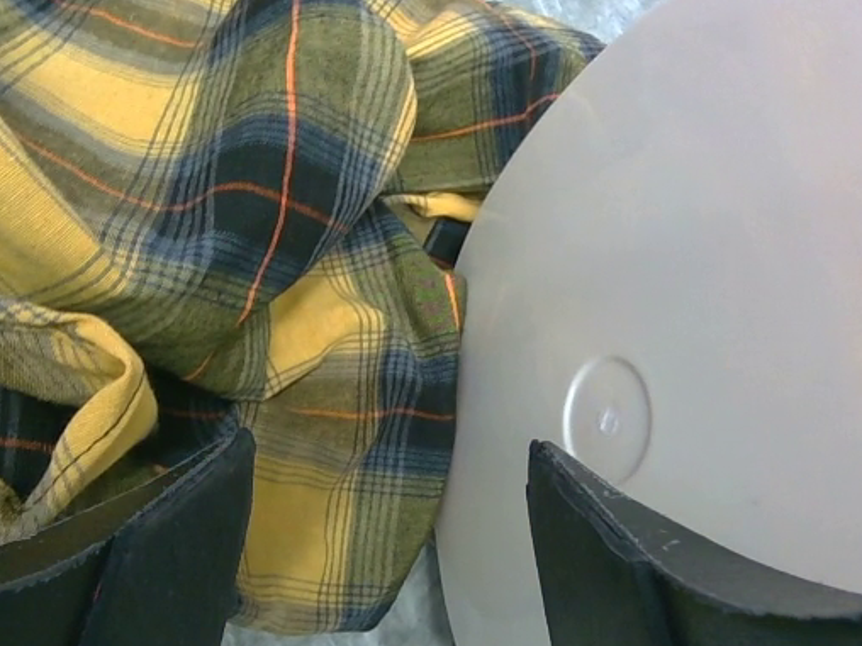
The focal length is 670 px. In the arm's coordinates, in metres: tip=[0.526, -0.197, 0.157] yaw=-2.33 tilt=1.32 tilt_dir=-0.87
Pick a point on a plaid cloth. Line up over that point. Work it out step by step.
Plaid cloth: pixel (167, 182)
Spot straight below the gripper: (284, 526)
Error right in the picture ≈ -0.057 m
Error up in the picture ≈ 0.081 m
Picture right, in the arm's axes = (cos(yaw), sin(yaw)) = (cos(-2.33), sin(-2.33)) = (-0.688, -0.725)
Picture up, in the arm's axes = (-sin(yaw), cos(yaw)) = (0.725, -0.688)
Move = error right · picture right + error up · picture up = -0.057 · (-0.688, -0.725) + 0.081 · (0.725, -0.688) = (0.098, -0.014) m
New position = tip + move = (0.526, -0.197) + (0.098, -0.014) = (0.624, -0.211) m
Distance to move = √(0.098² + (-0.014)²) = 0.099 m
Lined up before the move (within 0.02 m)? 0.099 ≥ 0.02, so no
